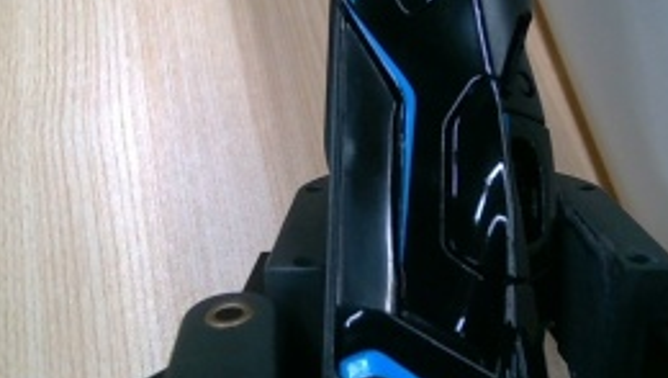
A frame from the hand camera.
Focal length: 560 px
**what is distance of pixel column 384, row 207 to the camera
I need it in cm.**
About 7.4 centimeters from the camera.

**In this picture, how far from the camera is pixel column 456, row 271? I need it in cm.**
It's about 7.2 centimeters away.

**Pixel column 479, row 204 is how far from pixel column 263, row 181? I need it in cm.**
Somewhere around 8.5 centimeters.

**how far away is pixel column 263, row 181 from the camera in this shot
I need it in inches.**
I'd estimate 5.9 inches.

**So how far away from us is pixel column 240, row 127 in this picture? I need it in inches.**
6.2 inches, roughly.

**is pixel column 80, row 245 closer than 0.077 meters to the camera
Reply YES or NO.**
NO

